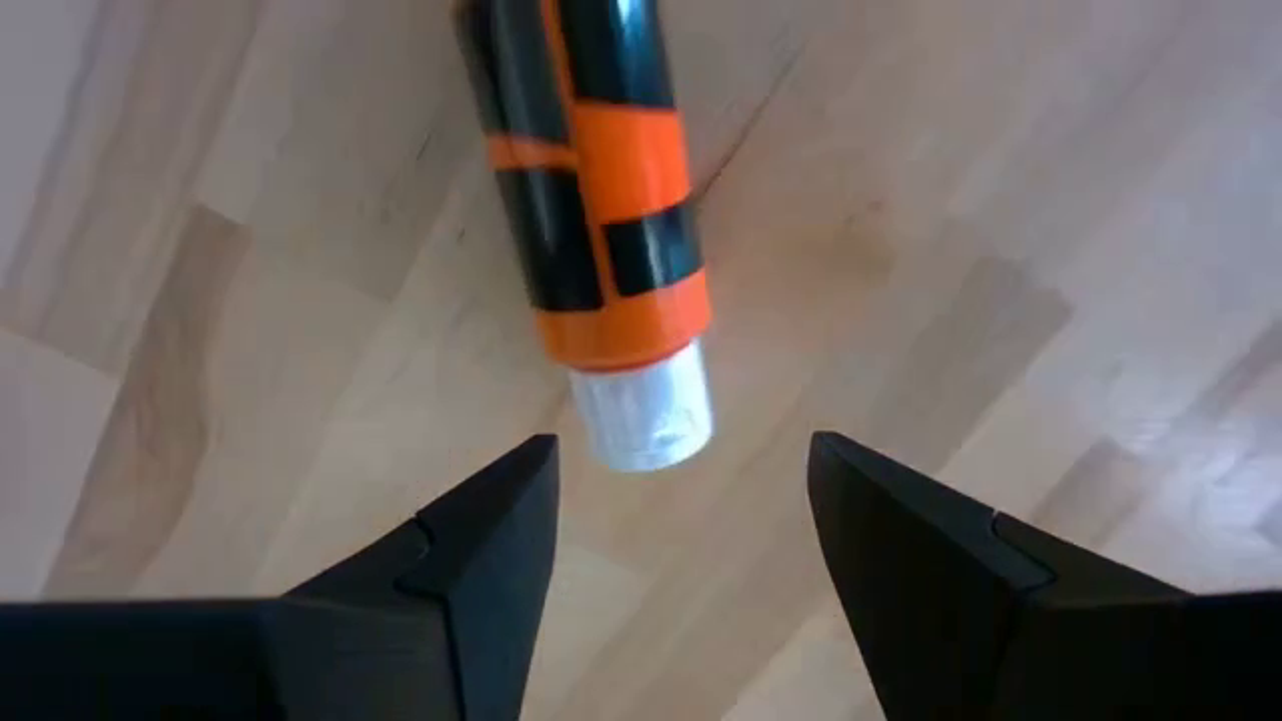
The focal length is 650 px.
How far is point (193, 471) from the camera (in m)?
0.15
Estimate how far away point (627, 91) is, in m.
0.10
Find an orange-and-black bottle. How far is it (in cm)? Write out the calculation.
Position in the image: (593, 191)
Opposite edges: (516, 244), (690, 205)
Size in pixels = sqrt((690 - 516)^2 + (244 - 205)^2) = 178 px
Physical size: about 3.1 cm
Depth = focal length * physical size / size in pixels = 650 * 3.1 / 178 = 11.3 cm
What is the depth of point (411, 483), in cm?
15.5
